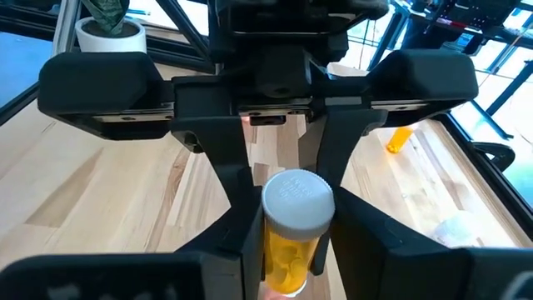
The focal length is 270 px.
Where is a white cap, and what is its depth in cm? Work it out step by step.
Location: (298, 203)
Opposite edges: (298, 169), (298, 240)
Size in the image = 240 - 169 = 71 px
True size ≈ 2.7 cm
Distance = focal length × true size / size in the image = 270 × 2.7 / 71 = 10.3 cm
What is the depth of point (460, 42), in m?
2.959
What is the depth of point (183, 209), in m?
0.298
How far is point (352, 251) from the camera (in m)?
0.076
